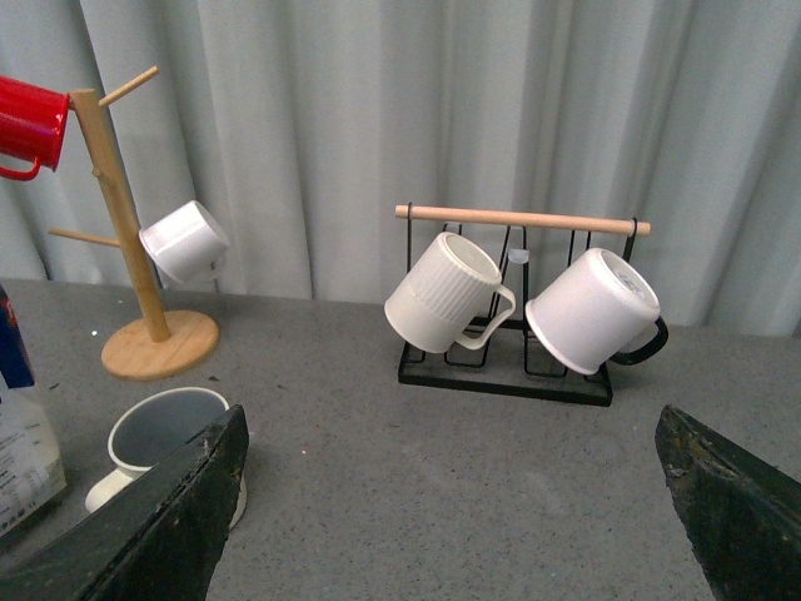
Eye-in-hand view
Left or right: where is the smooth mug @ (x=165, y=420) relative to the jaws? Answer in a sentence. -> The lateral correction needed for the smooth mug @ (x=165, y=420) is to the left.
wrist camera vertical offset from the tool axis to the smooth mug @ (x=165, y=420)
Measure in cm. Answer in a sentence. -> The gripper's vertical error to the smooth mug @ (x=165, y=420), expressed in its own frame, is 20.4 cm down.
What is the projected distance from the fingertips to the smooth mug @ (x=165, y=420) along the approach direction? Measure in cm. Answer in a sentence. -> Only counting the approach direction, the smooth mug @ (x=165, y=420) is forward of the fingertip plane by 21.7 cm.
